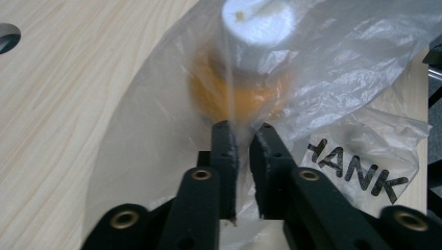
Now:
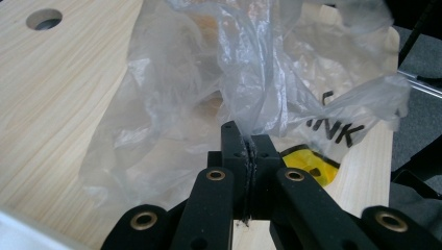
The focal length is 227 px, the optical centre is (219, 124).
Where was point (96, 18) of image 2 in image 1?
[65, 34]
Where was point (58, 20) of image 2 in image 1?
[17, 39]
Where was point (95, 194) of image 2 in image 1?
out of view
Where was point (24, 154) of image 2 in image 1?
out of view
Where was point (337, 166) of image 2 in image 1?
hidden
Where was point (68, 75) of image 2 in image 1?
[35, 119]
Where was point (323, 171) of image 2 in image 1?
hidden
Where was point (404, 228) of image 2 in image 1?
on the gripper
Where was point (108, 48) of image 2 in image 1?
[84, 77]
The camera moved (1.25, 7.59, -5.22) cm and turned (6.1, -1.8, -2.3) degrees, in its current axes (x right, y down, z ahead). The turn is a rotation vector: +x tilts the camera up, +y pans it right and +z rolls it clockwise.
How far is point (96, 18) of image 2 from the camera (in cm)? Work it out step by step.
Match in image 1: (65, 34)
Lens distortion: small
With the camera's turn undone = (65, 34) rotated by (-6.1, 1.8, 2.3) degrees = (84, 57)
Parallax in y = 57 - 18 = 39 px
Pixels from centre = 57 - 124 = -67 px
Depth = (focal length × move down - pixels from centre × move ahead) / parallax = (227 × 7.59 - (-67) × (-5.22)) / 39 = (1722.93 - 349.74) / 39 = 1373.19 / 39 = 35.2 cm
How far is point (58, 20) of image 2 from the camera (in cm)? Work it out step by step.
Match in image 1: (17, 39)
Lens distortion: small
With the camera's turn undone = (17, 39) rotated by (-6.1, 1.8, 2.3) degrees = (39, 60)
Parallax in y = 60 - 20 = 40 px
Pixels from centre = 60 - 124 = -64 px
Depth = (focal length × move down - pixels from centre × move ahead) / parallax = (227 × 7.59 - (-64) × (-5.22)) / 40 = (1722.93 - 334.08) / 40 = 1388.85 / 40 = 34.7 cm
